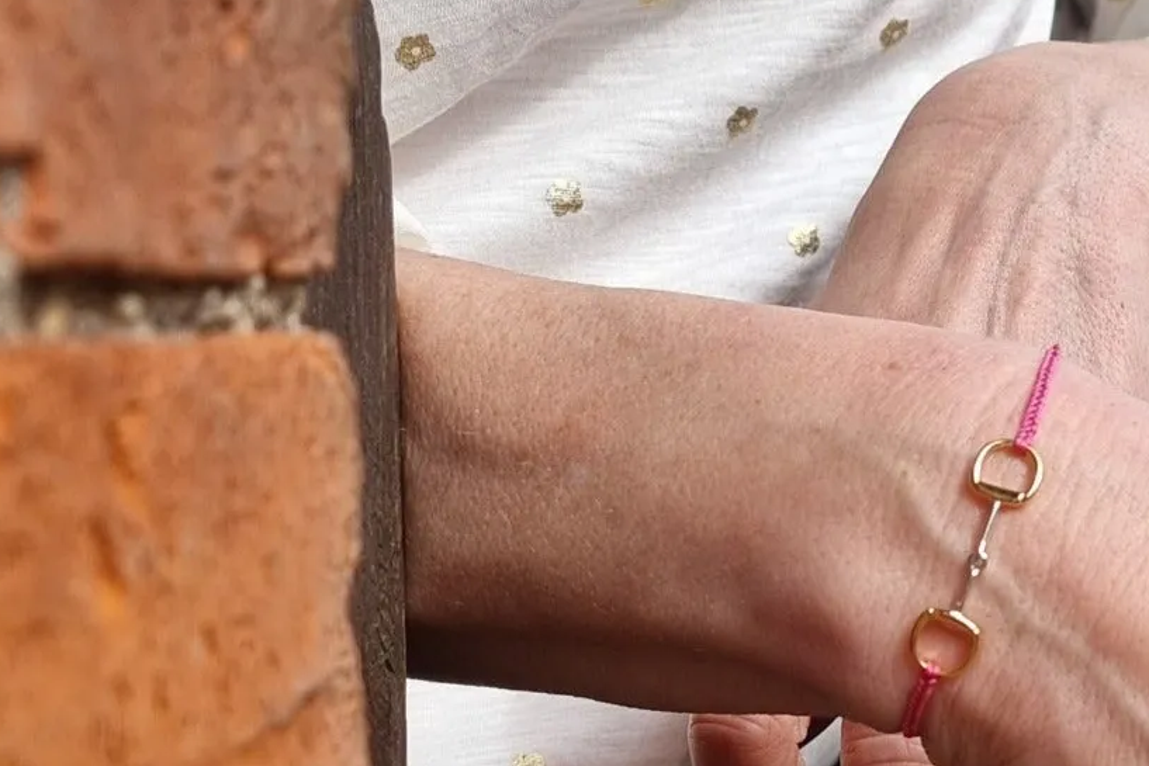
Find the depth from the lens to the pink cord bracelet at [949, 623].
43.3 centimetres
